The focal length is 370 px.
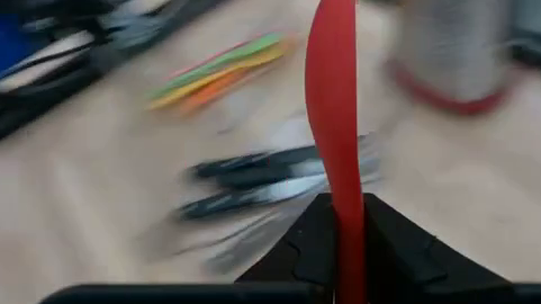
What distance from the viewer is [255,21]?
634 millimetres

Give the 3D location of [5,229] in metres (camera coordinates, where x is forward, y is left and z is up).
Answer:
(0.495, 0.335, -0.098)

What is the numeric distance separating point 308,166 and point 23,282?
34.9cm

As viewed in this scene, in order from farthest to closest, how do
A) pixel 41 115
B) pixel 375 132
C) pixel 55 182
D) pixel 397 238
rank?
1. pixel 41 115
2. pixel 55 182
3. pixel 375 132
4. pixel 397 238

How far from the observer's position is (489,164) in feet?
1.202

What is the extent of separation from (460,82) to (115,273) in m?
0.432

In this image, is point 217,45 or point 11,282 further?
point 217,45

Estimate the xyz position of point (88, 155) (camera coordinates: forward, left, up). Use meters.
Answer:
(0.537, 0.254, -0.005)

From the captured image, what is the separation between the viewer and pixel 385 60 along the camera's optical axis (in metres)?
0.506

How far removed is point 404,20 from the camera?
16.10 inches

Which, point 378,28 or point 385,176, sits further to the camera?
point 378,28

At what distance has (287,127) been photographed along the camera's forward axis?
47.8cm

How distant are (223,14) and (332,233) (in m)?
0.664

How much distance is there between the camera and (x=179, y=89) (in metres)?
0.572

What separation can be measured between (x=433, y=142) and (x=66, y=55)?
605 millimetres

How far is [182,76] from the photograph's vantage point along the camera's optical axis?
1.945 feet

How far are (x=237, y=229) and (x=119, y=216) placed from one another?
0.510ft

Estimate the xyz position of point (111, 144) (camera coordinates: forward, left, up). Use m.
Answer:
(0.539, 0.223, 0.011)

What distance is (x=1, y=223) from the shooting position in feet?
1.647

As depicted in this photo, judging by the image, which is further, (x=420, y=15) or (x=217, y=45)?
(x=217, y=45)

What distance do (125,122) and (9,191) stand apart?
176 millimetres

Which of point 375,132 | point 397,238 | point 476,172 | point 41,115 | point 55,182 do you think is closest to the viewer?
point 397,238

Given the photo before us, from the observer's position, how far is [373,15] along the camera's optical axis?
0.576 m
